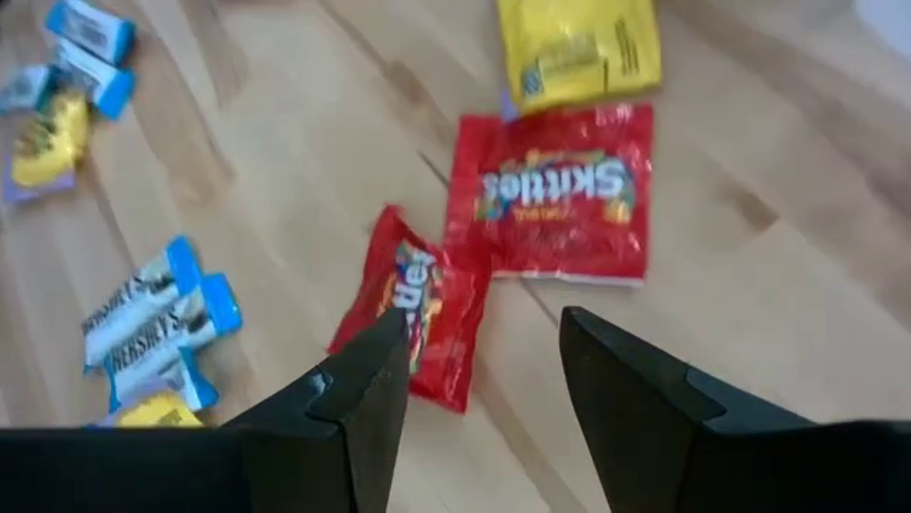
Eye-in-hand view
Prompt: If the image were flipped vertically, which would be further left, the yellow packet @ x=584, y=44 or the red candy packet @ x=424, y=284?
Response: The red candy packet

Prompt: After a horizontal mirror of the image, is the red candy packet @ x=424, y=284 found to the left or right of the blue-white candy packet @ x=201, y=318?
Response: Left

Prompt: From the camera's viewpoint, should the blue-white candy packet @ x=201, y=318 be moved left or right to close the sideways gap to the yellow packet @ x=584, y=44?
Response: Right

